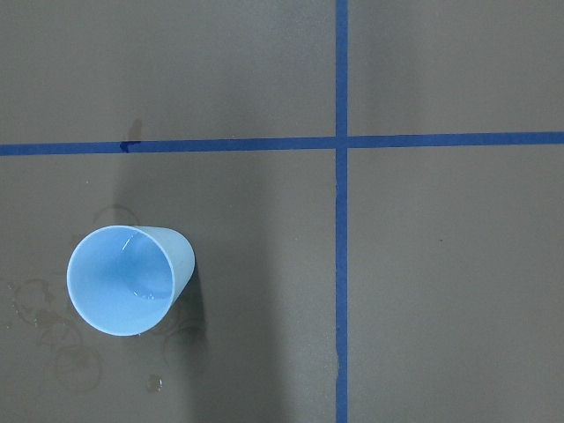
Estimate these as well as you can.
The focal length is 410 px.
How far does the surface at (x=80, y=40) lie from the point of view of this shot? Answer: Approx. 355 mm
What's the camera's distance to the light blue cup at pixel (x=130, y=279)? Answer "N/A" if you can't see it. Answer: Approx. 350 mm
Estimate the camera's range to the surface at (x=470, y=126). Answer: Approx. 333 mm
